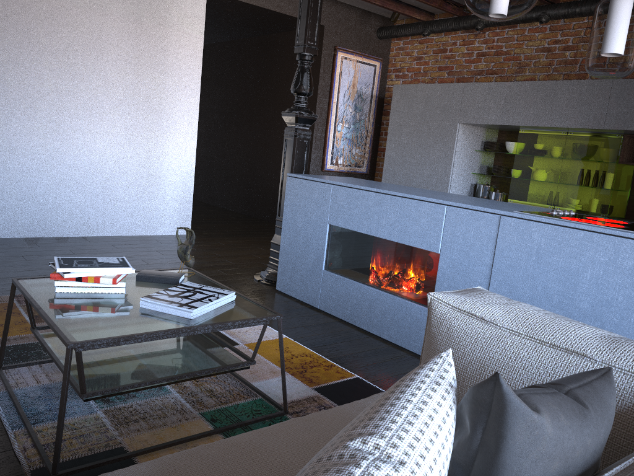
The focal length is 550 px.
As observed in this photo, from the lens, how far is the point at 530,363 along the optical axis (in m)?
1.34

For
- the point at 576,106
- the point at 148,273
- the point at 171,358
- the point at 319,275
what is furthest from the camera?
the point at 576,106

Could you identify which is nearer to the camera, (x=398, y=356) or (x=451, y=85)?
(x=398, y=356)

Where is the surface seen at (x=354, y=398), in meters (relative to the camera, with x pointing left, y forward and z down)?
(-0.16, 2.32, 0.66)

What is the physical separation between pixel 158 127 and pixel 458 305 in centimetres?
442

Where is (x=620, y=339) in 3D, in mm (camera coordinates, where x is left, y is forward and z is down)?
(-730, 1322, 237)

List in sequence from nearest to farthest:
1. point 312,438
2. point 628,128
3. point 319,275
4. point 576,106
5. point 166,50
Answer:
point 312,438
point 319,275
point 628,128
point 576,106
point 166,50

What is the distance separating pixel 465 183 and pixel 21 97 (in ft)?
13.7

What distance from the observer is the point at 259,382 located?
2.39 m

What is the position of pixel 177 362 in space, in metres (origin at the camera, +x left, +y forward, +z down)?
(0.52, 2.04, 0.45)

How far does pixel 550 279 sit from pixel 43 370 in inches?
85.0

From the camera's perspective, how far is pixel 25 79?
454 centimetres

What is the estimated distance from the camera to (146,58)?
512 centimetres

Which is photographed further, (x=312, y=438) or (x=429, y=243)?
(x=429, y=243)

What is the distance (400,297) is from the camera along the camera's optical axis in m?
3.02

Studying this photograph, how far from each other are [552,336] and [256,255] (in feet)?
12.8

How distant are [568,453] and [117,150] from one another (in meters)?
5.03

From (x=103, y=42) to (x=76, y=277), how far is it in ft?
11.6

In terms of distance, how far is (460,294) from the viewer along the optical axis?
1.63 metres

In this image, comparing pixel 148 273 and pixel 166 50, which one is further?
pixel 166 50

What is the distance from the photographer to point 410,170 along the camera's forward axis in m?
5.91

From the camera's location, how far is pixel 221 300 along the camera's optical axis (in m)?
2.08

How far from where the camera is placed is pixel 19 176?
4646 mm
